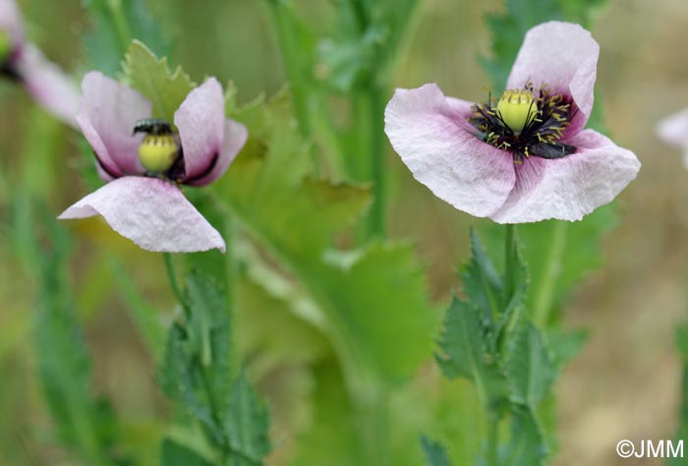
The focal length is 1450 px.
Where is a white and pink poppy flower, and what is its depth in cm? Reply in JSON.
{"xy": [517, 138], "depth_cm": 40.5}
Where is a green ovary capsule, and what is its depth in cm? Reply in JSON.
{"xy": [517, 108], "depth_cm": 39.7}
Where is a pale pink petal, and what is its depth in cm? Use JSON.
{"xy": [148, 215], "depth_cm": 38.5}
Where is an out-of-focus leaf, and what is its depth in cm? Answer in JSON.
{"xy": [313, 232], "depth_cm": 53.9}
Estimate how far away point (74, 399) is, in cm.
58.9
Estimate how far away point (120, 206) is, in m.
0.383
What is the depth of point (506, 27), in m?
0.524
